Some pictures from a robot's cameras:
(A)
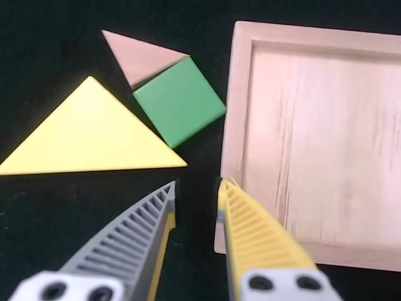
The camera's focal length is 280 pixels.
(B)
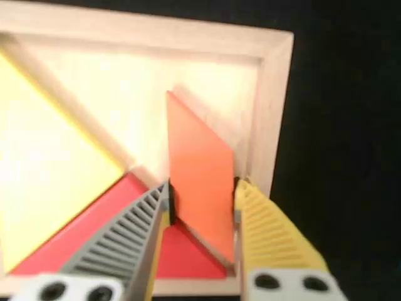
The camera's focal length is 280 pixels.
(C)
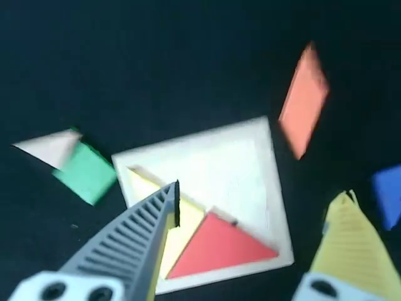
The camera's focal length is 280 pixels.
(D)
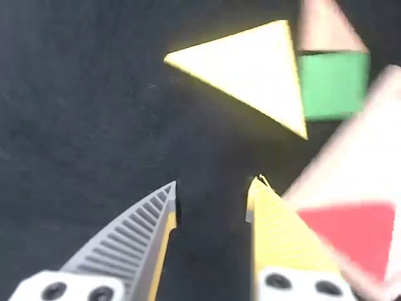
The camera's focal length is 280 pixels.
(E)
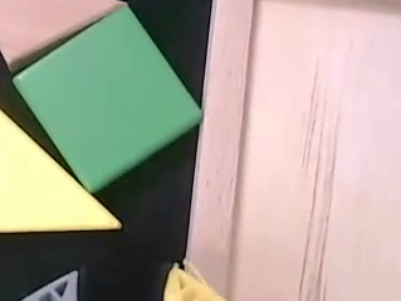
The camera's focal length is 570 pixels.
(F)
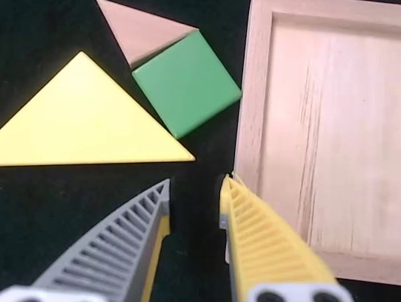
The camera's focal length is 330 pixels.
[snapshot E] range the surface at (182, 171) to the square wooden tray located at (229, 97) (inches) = 1.0
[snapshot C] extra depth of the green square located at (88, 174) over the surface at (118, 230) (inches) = 4.8
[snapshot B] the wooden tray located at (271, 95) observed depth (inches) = 5.2
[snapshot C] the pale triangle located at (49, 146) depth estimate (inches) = 8.4
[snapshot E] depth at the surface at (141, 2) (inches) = 6.6
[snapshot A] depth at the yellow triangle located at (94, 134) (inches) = 6.2
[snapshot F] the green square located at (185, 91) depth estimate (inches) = 6.0
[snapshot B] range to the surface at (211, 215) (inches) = 5.1
